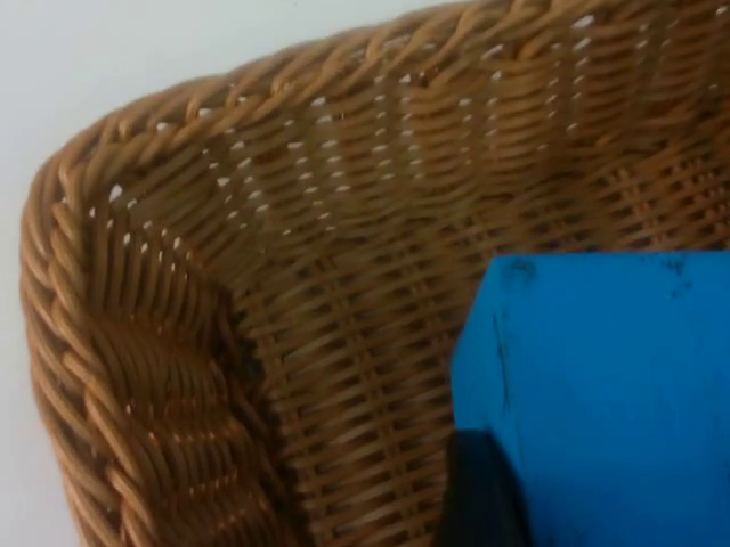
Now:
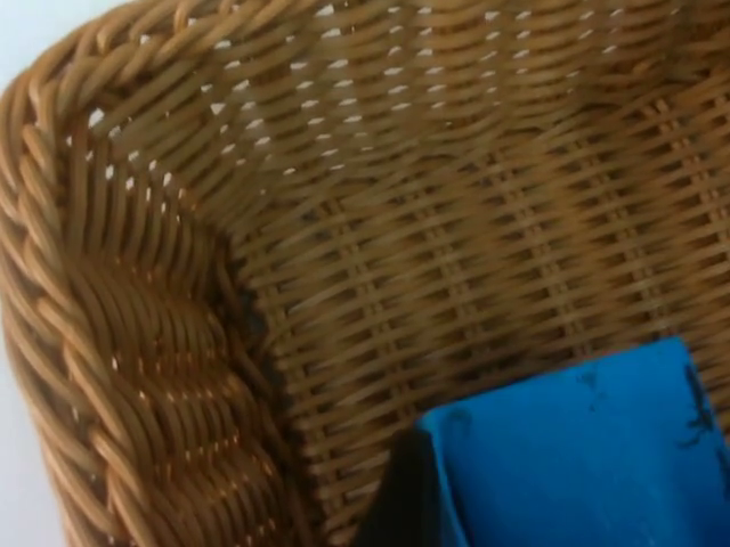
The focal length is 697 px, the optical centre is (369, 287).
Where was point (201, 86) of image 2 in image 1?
[209, 164]
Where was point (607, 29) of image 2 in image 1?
[570, 110]
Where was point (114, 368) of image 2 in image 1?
[128, 413]
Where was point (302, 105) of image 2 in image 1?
[299, 177]
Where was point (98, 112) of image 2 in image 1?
[118, 187]
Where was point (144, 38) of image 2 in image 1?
[161, 125]
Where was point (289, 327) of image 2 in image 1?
[284, 373]
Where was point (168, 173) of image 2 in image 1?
[178, 238]
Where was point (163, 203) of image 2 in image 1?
[173, 263]
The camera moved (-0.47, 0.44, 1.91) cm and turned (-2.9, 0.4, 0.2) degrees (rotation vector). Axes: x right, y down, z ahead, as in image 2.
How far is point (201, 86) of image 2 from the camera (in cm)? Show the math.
Same point in image 1: (209, 164)
Lens distortion: small
Corrected for the turn = (209, 164) rotated by (2.9, -0.4, -0.2) degrees = (202, 128)
Disparity in y = 128 - 86 = 42 px
Pixels from centre = 128 - 287 = -159 px
Depth = (focal length × move down - pixels from centre × move ahead) / disparity = (697 × 0.44 - (-159) × 1.91) / 42 = (306.68 - (-303.69)) / 42 = 610.37 / 42 = 14.5 cm
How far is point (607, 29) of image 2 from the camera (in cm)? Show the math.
Same point in image 1: (570, 110)
Lens distortion: small
Corrected for the turn = (570, 110) rotated by (2.9, -0.4, -0.2) degrees = (567, 72)
Disparity in y = 72 - 29 = 43 px
Pixels from centre = 72 - 287 = -215 px
Depth = (focal length × move down - pixels from centre × move ahead) / disparity = (697 × 0.44 - (-215) × 1.91) / 43 = (306.68 - (-410.65)) / 43 = 717.33 / 43 = 16.7 cm
